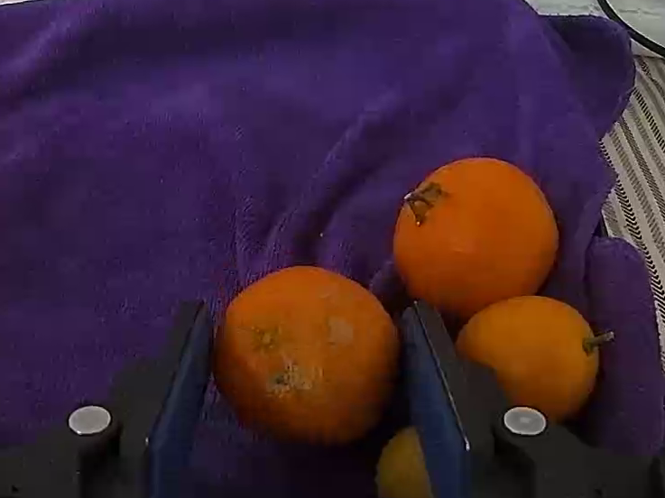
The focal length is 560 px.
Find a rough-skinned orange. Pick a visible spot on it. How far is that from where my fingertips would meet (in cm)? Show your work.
Where the fingertips would meet: pixel (309, 327), depth ~ 12.9 cm
Rough-skinned orange: pixel (305, 352), depth ~ 10.3 cm
Forward = object depth - fingertip depth = 10.3 - 12.9 = -2.6 cm
Right of the fingertips ~ -0.1 cm
Down from the fingertips ~ -0.2 cm
Total distance = sqrt(forward**2 + right**2 + down**2) = sqrt((-2.6)**2 + (-0.1)**2 + (-0.2)**2) = 2.6 cm
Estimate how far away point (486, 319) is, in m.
0.11
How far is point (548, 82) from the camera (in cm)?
17.1
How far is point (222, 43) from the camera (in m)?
0.23
